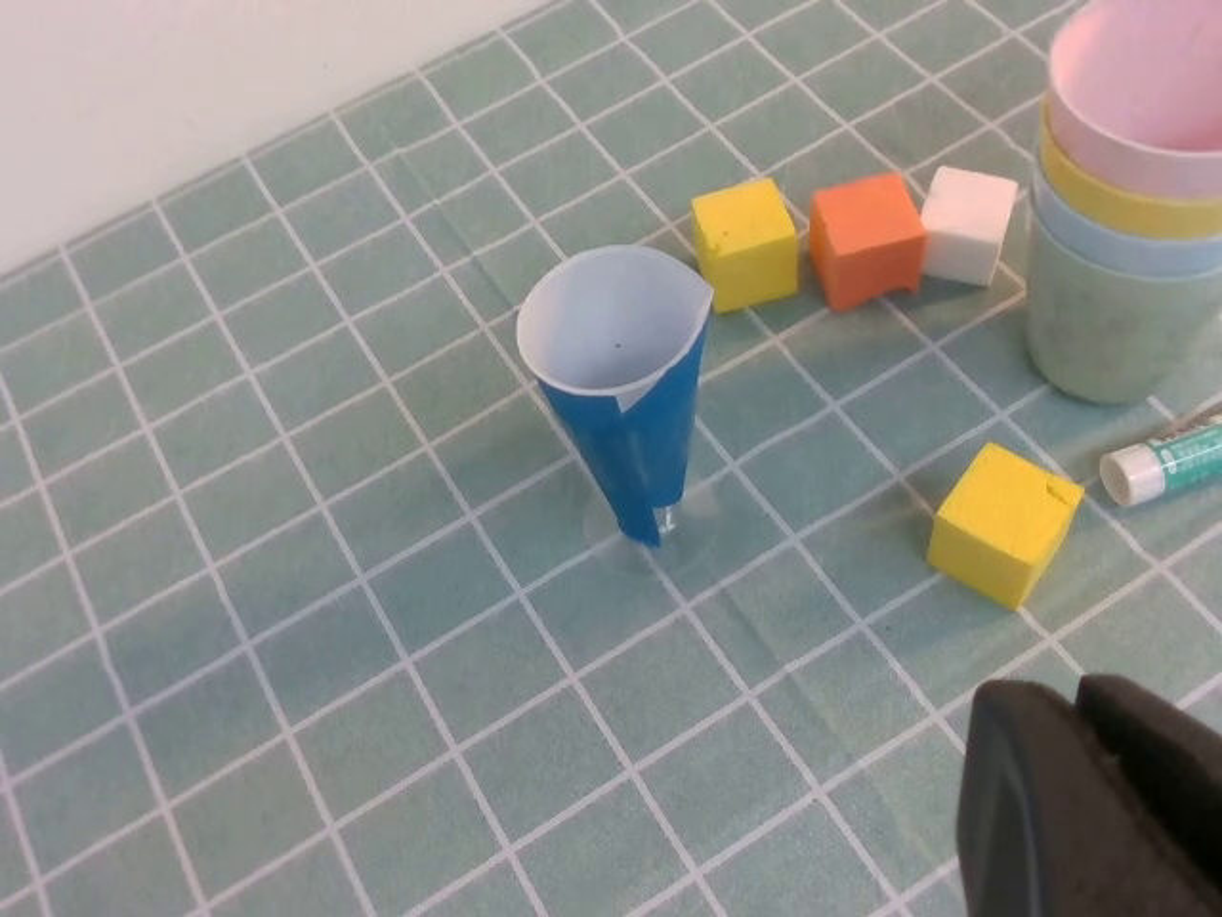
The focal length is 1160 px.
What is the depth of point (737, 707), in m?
0.398
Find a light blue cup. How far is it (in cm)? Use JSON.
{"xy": [1114, 249], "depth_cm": 36.4}
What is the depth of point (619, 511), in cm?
41.0
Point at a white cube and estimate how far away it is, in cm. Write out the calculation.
Location: (965, 214)
Opposite edges: (948, 278), (977, 173)
Size in the image = sqrt((977 - 948)^2 + (278 - 173)^2) = 109 px
Actual size ≈ 4.3 cm
Depth = focal length * actual size / size in the image = 1160 * 4.3 / 109 = 45.8 cm
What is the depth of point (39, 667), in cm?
44.1
